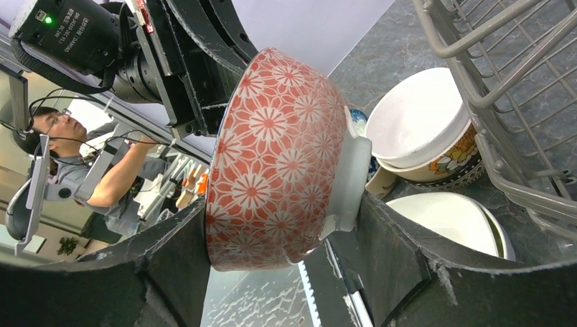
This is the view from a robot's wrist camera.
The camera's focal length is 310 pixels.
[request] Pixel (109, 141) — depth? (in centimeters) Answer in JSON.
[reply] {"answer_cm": 75.4}
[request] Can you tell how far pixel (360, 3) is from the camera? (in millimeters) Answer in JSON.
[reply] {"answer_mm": 730}
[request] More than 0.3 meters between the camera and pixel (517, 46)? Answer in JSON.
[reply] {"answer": true}
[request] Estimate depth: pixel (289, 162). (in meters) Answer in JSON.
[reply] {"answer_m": 0.115}
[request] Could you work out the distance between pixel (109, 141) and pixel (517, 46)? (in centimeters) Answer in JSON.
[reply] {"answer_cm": 81.6}
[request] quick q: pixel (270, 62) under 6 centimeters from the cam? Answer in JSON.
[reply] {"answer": false}
